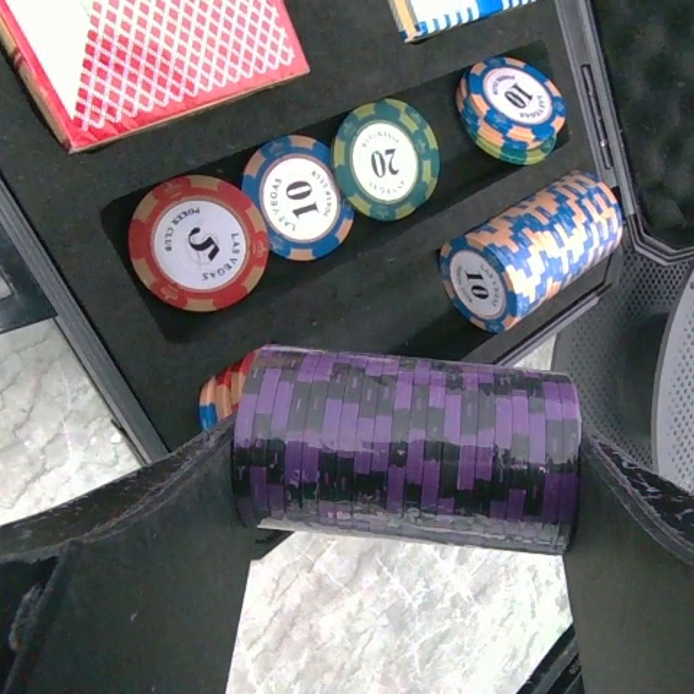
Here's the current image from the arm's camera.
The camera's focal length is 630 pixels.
<question>So how long's the orange-and-blue roll? No need to be exact.</question>
<answer>Roughly 0.08 m.</answer>
<question>Which object lies further away from the lens, the open case or the red card deck?</question>
<answer>The open case.</answer>
<question>Is the orange-and-blue roll's width under 0.05 m?</question>
<answer>Yep.</answer>
